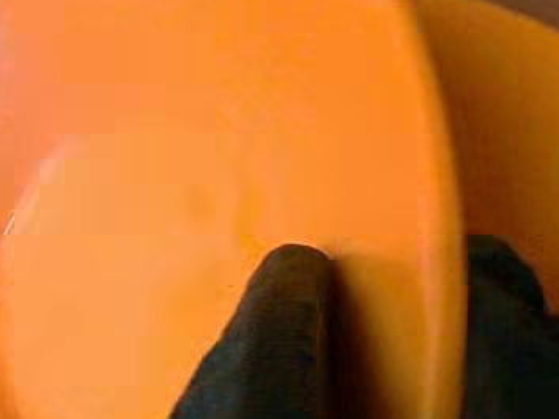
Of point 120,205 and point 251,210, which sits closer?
point 251,210

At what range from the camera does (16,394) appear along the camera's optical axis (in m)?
0.163

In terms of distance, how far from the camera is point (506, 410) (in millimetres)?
61

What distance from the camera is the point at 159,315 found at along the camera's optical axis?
0.141 m

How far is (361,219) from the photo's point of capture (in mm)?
91

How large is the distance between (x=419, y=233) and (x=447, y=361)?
0.015m

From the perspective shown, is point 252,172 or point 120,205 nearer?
point 252,172

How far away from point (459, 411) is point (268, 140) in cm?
7.0

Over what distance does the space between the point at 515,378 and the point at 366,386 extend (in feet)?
0.066

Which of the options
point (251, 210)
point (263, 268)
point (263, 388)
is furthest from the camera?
point (251, 210)

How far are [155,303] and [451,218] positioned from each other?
3.47 inches

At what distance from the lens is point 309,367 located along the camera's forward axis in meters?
0.066

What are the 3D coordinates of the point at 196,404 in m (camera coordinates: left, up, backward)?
(0.009, -0.021, -0.068)

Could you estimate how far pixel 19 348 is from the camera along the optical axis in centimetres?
16.6

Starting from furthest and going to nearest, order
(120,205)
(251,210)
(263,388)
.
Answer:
1. (120,205)
2. (251,210)
3. (263,388)

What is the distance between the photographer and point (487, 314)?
6.9 centimetres

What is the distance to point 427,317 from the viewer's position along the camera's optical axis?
0.229ft

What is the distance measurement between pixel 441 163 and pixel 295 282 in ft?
0.081

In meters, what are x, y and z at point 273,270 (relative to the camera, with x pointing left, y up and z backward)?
(0.001, -0.008, -0.087)

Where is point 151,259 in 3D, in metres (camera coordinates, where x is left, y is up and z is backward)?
(0.029, -0.011, -0.146)

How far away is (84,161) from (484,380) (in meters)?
0.130

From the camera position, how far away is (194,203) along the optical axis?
5.54 inches

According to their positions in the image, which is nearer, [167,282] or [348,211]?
[348,211]
